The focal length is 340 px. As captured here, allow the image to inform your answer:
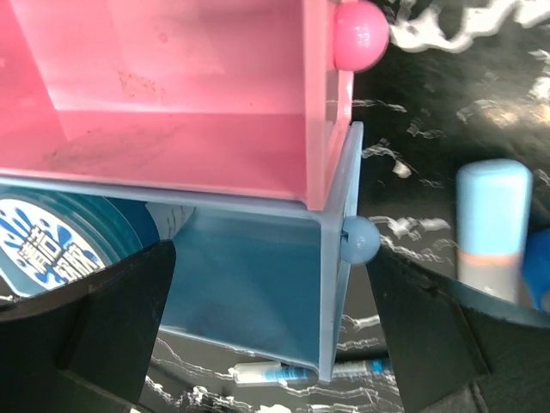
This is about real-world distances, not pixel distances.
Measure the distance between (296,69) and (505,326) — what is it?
115 millimetres

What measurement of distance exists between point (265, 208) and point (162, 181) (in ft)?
0.115

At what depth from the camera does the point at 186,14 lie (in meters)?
0.138

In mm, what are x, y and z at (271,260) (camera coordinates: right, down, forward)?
(-2, 27, 176)

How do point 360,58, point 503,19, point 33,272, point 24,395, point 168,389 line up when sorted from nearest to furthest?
point 24,395 → point 360,58 → point 503,19 → point 33,272 → point 168,389

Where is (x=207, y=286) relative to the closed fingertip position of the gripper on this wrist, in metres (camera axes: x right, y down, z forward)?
(-0.032, 0.019, 0.015)

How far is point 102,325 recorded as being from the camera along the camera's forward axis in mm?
88

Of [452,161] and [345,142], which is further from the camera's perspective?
[452,161]

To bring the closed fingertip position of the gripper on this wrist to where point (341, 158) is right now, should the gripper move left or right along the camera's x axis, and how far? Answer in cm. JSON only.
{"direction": "right", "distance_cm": 2.4}

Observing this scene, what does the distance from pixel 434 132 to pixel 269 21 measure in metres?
0.082

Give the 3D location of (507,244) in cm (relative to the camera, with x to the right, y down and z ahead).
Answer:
(9.7, 1.5, 13.9)

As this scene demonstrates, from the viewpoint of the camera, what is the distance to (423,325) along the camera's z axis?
98 mm

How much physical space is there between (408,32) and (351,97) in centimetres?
3.2

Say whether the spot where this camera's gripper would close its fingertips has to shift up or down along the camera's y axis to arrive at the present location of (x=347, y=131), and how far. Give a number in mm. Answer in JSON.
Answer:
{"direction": "up", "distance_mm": 50}

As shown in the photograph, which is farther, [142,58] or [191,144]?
[142,58]

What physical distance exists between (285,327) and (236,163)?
0.246 feet

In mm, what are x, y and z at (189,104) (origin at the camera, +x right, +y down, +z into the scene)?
(-41, -50, 158)

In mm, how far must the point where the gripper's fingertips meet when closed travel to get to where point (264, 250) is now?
33

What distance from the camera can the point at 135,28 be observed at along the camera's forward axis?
5.76 inches

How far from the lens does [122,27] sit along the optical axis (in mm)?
148

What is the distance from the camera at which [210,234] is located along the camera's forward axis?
0.641 feet

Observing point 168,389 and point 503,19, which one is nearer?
point 503,19

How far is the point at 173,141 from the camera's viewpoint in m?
0.132

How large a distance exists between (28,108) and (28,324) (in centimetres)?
14.6

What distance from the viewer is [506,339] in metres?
0.063

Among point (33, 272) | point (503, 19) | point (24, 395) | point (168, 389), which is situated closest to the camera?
point (24, 395)

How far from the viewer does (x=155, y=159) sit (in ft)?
0.391
